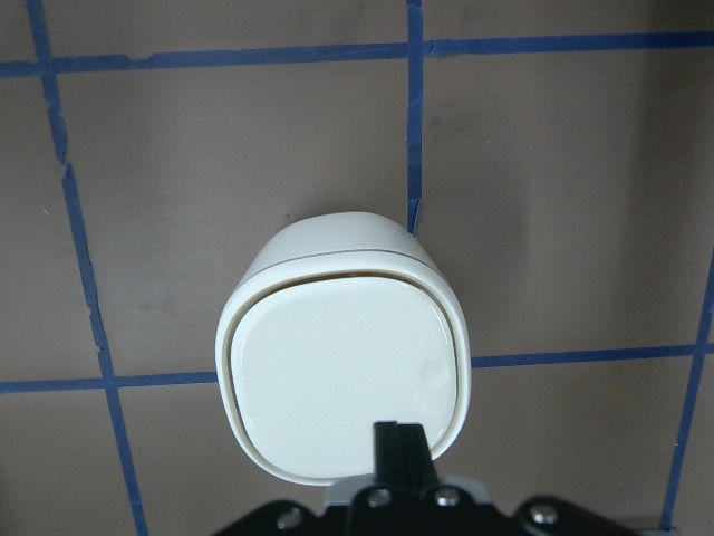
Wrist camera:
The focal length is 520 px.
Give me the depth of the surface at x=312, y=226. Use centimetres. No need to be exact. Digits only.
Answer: 34
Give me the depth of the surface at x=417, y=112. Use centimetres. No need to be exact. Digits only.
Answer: 36
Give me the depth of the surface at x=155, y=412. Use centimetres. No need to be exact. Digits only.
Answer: 43
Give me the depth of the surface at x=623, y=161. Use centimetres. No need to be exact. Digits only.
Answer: 38
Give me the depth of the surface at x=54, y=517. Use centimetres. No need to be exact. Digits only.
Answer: 46
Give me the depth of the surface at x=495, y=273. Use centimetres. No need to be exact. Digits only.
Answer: 40
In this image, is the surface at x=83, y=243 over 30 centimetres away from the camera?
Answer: Yes
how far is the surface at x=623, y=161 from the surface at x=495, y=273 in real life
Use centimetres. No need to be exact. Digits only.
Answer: 12
